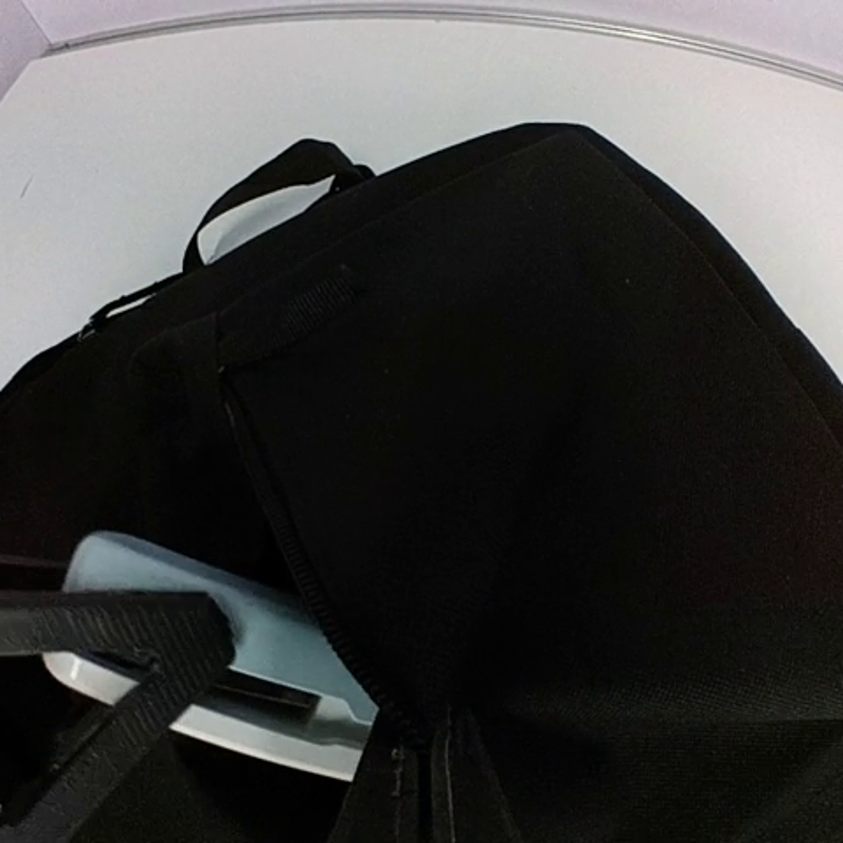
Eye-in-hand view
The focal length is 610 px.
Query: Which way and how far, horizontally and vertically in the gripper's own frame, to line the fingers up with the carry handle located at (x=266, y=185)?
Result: left: 3.5 in / up: 2.7 in
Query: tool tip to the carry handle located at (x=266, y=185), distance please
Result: 10.9 in
